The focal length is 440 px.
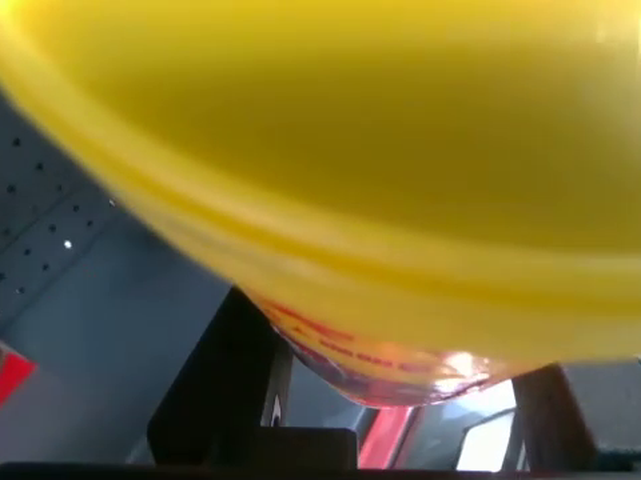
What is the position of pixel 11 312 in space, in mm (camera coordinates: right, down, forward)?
(-242, 58, 374)

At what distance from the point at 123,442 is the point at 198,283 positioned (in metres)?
0.130

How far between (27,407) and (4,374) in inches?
1.14

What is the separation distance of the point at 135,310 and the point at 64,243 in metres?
0.084

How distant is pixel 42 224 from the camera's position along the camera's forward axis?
14.56 inches

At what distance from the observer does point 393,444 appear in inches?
12.46

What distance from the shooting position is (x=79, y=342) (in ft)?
1.204

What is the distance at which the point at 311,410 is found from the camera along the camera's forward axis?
311 millimetres

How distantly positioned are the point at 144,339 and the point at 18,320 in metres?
0.106

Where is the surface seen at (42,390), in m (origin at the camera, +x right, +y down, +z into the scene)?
(-0.204, 0.111, 0.347)

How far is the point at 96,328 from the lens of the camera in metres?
0.373

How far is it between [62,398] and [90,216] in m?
0.151

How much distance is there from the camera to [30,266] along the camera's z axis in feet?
1.229

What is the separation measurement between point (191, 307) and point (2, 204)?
0.493 feet

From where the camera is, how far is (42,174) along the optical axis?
35.6cm

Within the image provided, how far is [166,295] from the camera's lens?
0.387 meters

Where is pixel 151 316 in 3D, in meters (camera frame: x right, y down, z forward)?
(-0.136, 0.063, 0.376)

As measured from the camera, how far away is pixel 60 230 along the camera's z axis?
386mm
